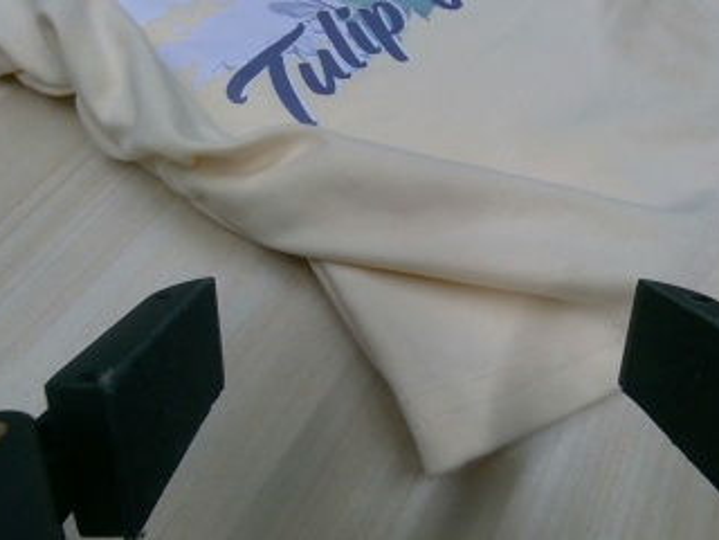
From the viewpoint of this photo, the shirt near (533, 192) is 0.15m away.
distance from the spot at pixel (479, 473) to the shirt near (533, 192) is roughly 0.08m
The depth at the spot at pixel (589, 118) is 0.18m.
The distance from the camera to the spot at pixel (362, 309) is 0.14m.
Going straight from the spot at pixel (589, 118) to the spot at pixel (681, 365) covers 0.13m.
The straight-line distance between the spot at pixel (394, 43) and the spot at pixel (441, 82) is 0.03m.
Measured from the camera, the spot at pixel (394, 43) is 0.19m away.
